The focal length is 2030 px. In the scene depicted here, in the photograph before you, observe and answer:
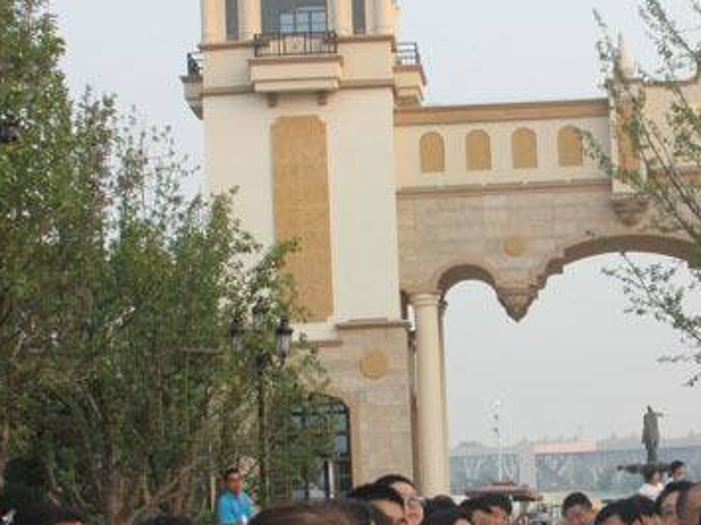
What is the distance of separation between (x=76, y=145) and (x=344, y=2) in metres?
21.3

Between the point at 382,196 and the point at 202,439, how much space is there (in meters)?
12.6

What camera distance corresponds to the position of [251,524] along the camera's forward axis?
10.4 feet

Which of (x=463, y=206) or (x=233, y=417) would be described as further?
(x=463, y=206)

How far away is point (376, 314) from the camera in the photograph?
36.8 metres

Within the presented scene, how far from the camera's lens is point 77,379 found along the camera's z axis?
22.4m

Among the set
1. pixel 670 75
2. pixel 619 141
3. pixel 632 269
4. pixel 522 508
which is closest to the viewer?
pixel 670 75

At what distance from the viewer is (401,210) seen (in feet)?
122

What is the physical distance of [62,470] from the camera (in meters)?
27.7

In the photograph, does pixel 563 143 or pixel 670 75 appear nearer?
pixel 670 75

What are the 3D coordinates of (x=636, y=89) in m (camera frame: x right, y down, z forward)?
(4.96, -3.00, 35.00)

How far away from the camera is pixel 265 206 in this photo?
3681 cm

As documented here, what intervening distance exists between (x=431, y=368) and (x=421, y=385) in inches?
18.1

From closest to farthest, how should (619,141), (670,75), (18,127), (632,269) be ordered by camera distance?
(18,127)
(670,75)
(632,269)
(619,141)

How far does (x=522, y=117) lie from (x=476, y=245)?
2.50 metres

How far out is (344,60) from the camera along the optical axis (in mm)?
37305

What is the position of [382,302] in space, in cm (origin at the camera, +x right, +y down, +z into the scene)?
(57, 73, 3686)

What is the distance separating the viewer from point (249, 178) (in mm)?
36871

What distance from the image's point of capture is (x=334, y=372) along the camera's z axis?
36.9 meters

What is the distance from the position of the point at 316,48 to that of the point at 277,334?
13.5 m

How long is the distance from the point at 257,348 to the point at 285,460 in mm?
5222

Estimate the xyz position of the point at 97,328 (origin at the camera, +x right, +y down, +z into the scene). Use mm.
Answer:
(-2740, 721, 22438)

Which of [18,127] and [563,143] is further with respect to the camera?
[563,143]
